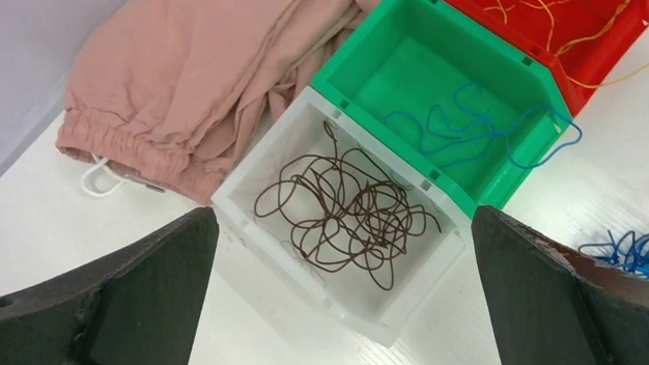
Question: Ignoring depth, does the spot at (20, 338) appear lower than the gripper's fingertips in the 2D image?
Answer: Yep

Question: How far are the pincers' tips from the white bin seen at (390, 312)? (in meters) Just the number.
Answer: 0.227

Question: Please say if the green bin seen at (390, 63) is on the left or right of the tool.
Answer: right

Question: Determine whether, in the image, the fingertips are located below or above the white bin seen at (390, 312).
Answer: Above

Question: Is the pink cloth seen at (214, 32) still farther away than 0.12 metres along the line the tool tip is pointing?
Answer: Yep

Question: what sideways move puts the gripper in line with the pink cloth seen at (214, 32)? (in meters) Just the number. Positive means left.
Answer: 0.119

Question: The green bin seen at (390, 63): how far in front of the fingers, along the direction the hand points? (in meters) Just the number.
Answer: 0.266

